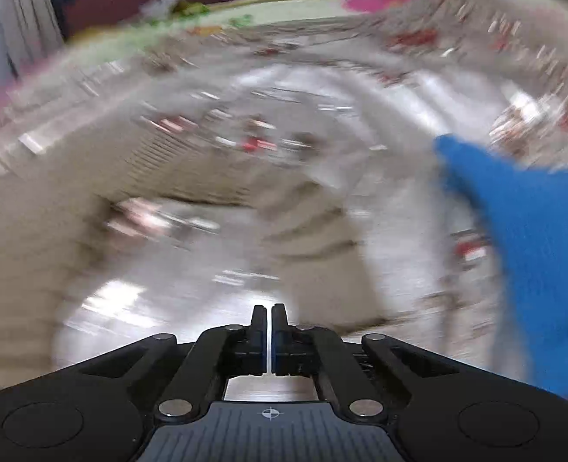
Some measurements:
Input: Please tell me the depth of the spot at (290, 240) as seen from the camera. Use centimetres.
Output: Estimated at 24.3 cm.
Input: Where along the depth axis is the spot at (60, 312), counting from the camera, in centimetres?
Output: Roughly 20.9 cm from the viewpoint.
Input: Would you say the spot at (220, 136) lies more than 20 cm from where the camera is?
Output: Yes
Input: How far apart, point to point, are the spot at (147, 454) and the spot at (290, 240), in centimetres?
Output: Roughly 20.7 cm.
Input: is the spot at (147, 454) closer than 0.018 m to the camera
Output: No
